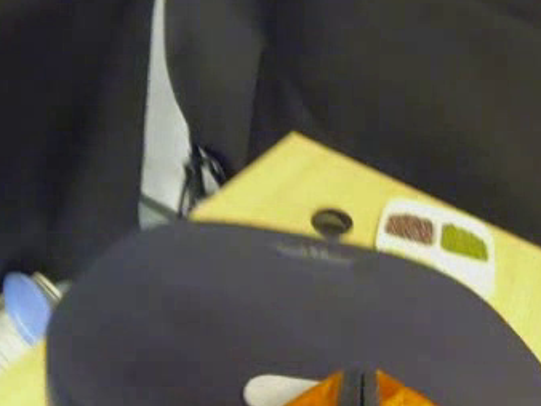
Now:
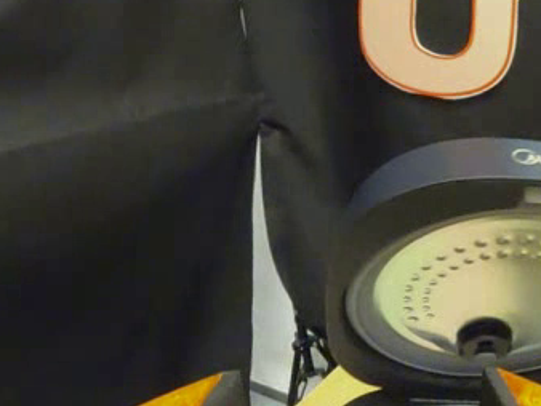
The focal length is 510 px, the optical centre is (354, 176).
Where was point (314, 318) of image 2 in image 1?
[209, 138]
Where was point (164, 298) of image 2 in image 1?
[44, 121]
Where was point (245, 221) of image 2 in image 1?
[143, 28]
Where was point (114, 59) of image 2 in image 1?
out of view
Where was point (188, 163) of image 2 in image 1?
out of view
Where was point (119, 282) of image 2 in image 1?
out of view
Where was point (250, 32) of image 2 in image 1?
out of view
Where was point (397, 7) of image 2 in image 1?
out of view
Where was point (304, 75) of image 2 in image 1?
out of view
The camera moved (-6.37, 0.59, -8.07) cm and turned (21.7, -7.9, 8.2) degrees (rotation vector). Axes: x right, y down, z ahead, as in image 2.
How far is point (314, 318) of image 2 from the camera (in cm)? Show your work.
In image 1: (209, 138)
Lens distortion: too large to triangulate
Estimated depth: about 121.0 cm
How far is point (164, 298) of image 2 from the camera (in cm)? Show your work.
In image 1: (44, 121)
Lens distortion: too large to triangulate
Estimated depth: about 90.8 cm
